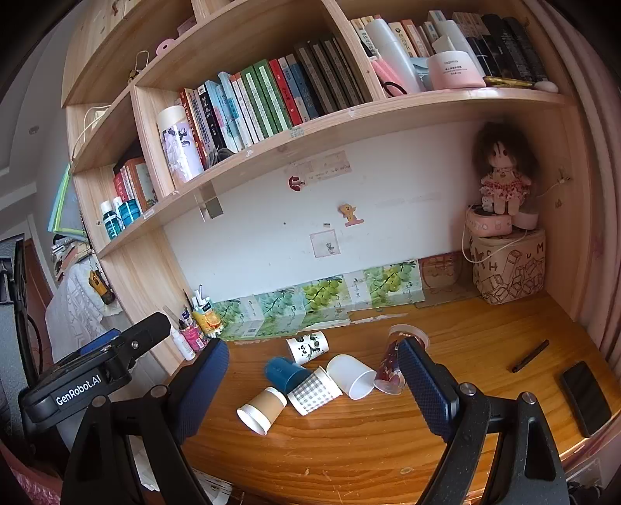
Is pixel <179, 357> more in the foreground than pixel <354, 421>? No
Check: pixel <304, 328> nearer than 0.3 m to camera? No
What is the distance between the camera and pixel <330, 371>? About 0.431 m
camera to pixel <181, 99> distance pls About 0.356 m
